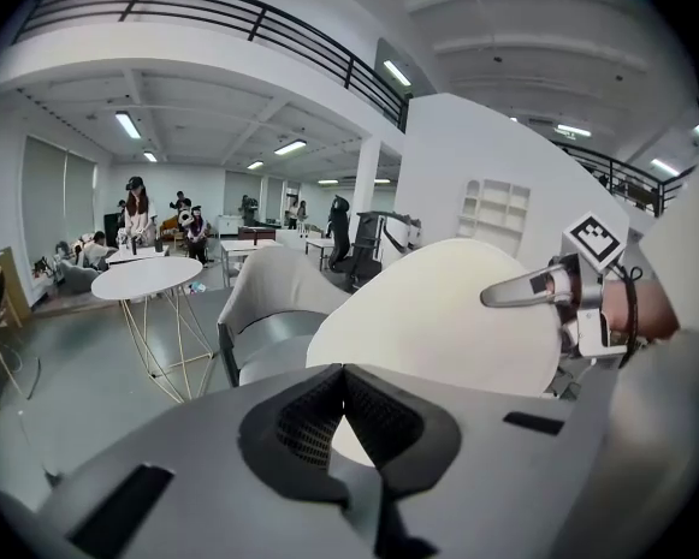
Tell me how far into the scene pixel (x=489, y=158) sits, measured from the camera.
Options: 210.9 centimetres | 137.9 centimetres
210.9 centimetres
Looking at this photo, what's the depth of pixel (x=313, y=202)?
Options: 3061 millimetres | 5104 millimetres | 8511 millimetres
5104 millimetres
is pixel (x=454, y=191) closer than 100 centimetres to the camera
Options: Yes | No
No
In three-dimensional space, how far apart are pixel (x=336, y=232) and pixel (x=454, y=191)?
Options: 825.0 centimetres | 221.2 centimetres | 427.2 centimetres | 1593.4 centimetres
221.2 centimetres
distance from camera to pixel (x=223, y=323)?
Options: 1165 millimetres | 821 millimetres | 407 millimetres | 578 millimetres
407 millimetres
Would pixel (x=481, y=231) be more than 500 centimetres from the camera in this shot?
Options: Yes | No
No
